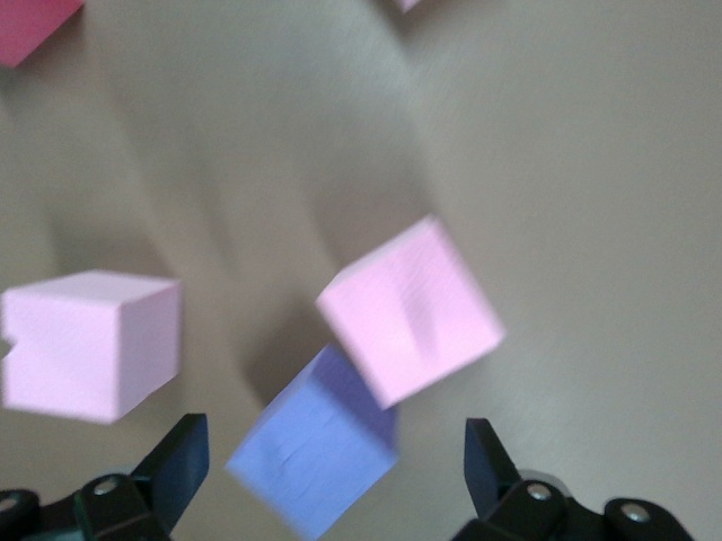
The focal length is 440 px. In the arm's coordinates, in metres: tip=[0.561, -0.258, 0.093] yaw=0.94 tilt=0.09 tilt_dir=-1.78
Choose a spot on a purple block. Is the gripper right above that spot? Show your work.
Purple block: pixel (319, 445)
Where the gripper would land: (361, 357)
Error right in the image ≈ -0.015 m
Error up in the image ≈ -0.023 m
Image right, in the arm's axes = (cos(yaw), sin(yaw)) = (cos(0.94), sin(0.94)) = (0.590, 0.808)
Image up, in the arm's axes = (-sin(yaw), cos(yaw)) = (-0.808, 0.590)
Move = error right · image right + error up · image up = -0.015 · (0.590, 0.808) + (-0.023) · (-0.808, 0.590) = (0.010, -0.026) m
Goal = tip + move = (0.561, -0.258) + (0.010, -0.026) = (0.571, -0.284) m
Distance to move = √(0.010² + (-0.026)²) = 0.028 m
Lined up (within 0.02 m)? 0.028 ≥ 0.02, so no
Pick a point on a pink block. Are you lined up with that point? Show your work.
Pink block: pixel (94, 335)
Where the gripper would land: (361, 357)
Error right in the image ≈ -0.123 m
Error up in the image ≈ 0.031 m
Image right, in the arm's axes = (cos(yaw), sin(yaw)) = (cos(0.94), sin(0.94)) = (0.590, 0.808)
Image up, in the arm's axes = (-sin(yaw), cos(yaw)) = (-0.808, 0.590)
Move = error right · image right + error up · image up = -0.123 · (0.590, 0.808) + 0.031 · (-0.808, 0.590) = (-0.098, -0.081) m
Goal = tip + move = (0.561, -0.258) + (-0.098, -0.081) = (0.463, -0.339) m
Distance to move = √((-0.098)² + (-0.081)²) = 0.127 m
Lined up (within 0.02 m)? 0.127 ≥ 0.02, so no
